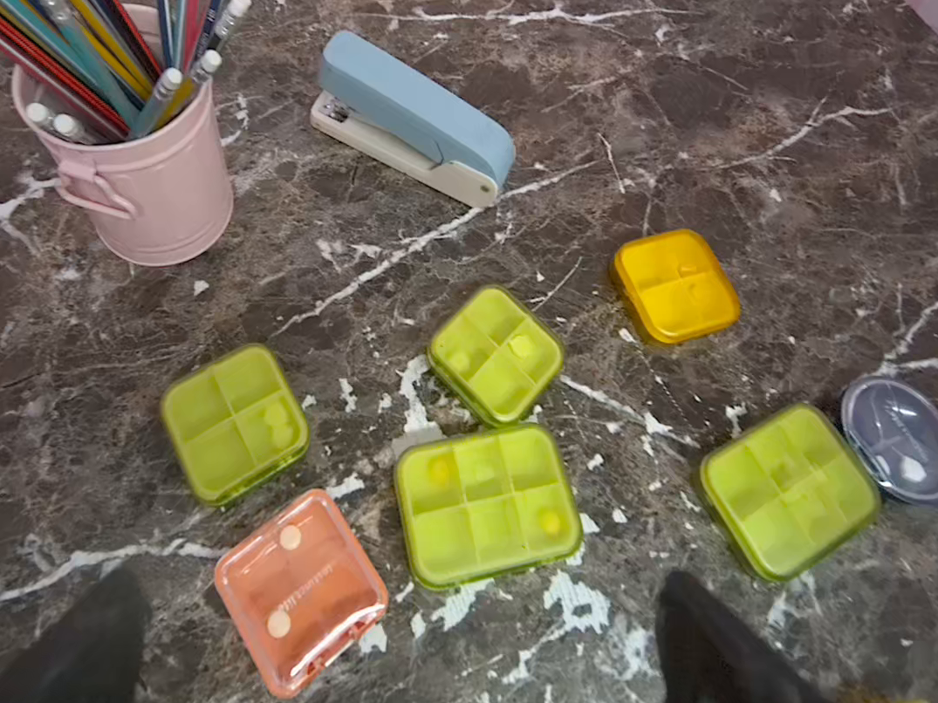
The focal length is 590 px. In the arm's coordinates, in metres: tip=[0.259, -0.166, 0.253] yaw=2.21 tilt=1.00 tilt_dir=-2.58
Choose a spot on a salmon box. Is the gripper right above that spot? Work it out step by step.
Salmon box: pixel (298, 589)
Going straight down, the gripper lands at: (345, 624)
Error right in the image ≈ -0.024 m
Error up in the image ≈ 0.014 m
Image right, in the arm's axes = (cos(yaw), sin(yaw)) = (cos(2.21), sin(2.21)) = (-0.597, 0.803)
Image up, in the arm's axes = (-sin(yaw), cos(yaw)) = (-0.803, -0.597)
Move = error right * image right + error up * image up = -0.024 * (-0.597, 0.803) + 0.014 * (-0.803, -0.597) = (0.003, -0.028) m
Goal = tip + move = (0.259, -0.166) + (0.003, -0.028) = (0.262, -0.194) m
Length of the move = sqrt(0.003^2 + (-0.028)^2) = 0.028 m
Lined up (within 0.02 m)? 0.028 >= 0.02, so no
